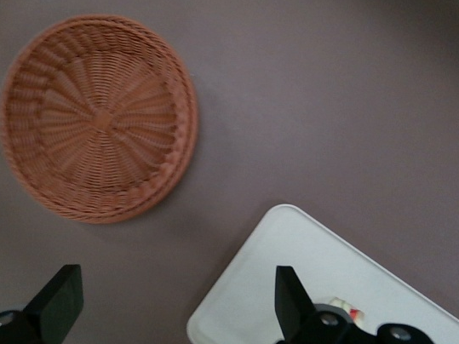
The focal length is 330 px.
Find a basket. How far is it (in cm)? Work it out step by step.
Location: (98, 111)
Edges: (98, 15), (98, 222)
Size in the image = 222 - 15 = 207 px
Physical size ≈ 28.9 cm
Depth = focal length * physical size / size in the image = 330 * 28.9 / 207 = 46.1 cm
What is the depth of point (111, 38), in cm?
47.7
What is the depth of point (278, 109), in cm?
49.6
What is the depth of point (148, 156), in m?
0.500
